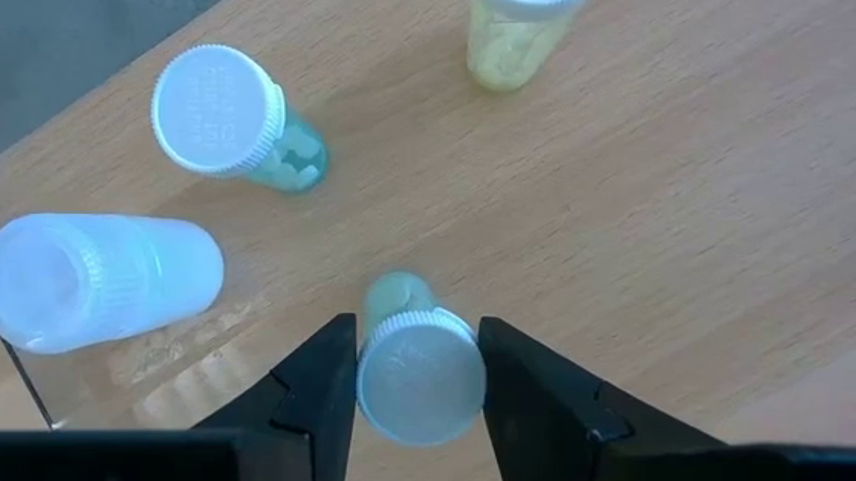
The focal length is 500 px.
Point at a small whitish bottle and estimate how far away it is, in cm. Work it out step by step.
Location: (231, 133)
Endpoints: (195, 172), (280, 87)
Size in the image = √((280 - 195)² + (172 - 87)²) = 120 px
Actual size ≈ 2.5 cm
Distance from the camera = focal length × actual size / size in the image = 500 × 2.5 / 120 = 10.4 cm
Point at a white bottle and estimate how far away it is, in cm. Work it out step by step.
Location: (92, 278)
Endpoints: (100, 214), (100, 341)
Size in the image = 341 - 214 = 127 px
Actual size ≈ 3.0 cm
Distance from the camera = focal length × actual size / size in the image = 500 × 3.0 / 127 = 11.8 cm
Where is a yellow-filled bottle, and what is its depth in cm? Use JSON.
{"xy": [523, 5], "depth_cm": 9.4}
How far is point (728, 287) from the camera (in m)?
0.15
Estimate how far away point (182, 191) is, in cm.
16.6
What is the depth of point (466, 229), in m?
0.15
